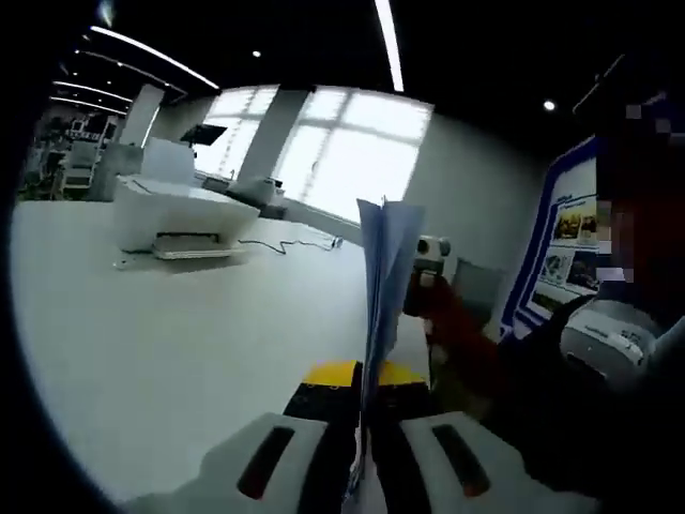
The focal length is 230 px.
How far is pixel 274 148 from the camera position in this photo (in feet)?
8.84

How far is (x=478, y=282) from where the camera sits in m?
1.67

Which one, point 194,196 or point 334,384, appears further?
point 194,196

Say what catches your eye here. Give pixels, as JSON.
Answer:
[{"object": "white worktop", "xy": [161, 353]}]

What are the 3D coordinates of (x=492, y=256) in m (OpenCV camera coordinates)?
(1.494, 0.006, 2.190)

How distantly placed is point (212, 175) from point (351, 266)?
3.32 m

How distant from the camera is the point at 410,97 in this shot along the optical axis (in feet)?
7.41

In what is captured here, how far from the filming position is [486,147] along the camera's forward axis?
6.951ft

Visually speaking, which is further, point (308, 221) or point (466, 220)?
point (308, 221)

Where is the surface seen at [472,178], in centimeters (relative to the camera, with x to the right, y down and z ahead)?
(128.5, -87.3, 220.2)

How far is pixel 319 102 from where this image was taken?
8.499 ft

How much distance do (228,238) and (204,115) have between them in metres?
4.54

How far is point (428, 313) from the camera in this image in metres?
0.42

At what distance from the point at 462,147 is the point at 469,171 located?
1.034ft

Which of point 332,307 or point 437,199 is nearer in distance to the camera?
point 332,307

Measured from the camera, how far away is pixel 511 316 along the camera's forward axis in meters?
1.82

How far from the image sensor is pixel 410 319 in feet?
2.09

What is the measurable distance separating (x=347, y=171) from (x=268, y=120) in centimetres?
156.7
